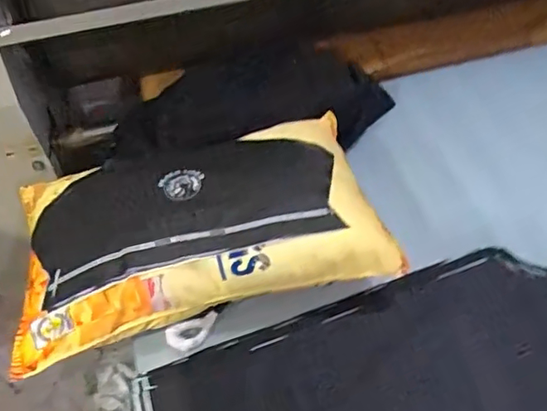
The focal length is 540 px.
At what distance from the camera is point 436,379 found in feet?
2.26

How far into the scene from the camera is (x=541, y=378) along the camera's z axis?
668 millimetres

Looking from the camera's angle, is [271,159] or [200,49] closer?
[271,159]

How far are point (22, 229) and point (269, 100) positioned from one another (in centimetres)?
61.0

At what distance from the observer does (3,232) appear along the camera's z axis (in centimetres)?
117.2

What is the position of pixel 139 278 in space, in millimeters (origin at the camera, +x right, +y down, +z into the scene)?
(-165, 89, 665)

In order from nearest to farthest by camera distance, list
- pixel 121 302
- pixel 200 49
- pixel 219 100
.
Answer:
pixel 121 302
pixel 200 49
pixel 219 100

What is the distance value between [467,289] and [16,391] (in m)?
1.21

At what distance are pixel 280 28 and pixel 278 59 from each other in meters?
0.09

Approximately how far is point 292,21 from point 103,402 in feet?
3.28

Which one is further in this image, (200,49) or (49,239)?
(200,49)

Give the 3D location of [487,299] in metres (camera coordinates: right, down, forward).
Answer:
(0.293, 0.129, 0.740)

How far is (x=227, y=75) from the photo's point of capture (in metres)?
1.12

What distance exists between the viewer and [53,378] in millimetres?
1437

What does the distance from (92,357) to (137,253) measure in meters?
0.90

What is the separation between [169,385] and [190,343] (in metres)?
0.06

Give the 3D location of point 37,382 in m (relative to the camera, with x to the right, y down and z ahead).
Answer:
(-0.627, 0.470, 1.437)

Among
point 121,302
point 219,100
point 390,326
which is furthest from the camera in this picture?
point 219,100

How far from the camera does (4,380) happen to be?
1419mm

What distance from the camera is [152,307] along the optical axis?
0.67 m

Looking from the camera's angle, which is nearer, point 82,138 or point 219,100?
point 82,138

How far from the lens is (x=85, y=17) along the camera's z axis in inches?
34.66

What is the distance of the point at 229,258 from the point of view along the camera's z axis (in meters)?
0.68
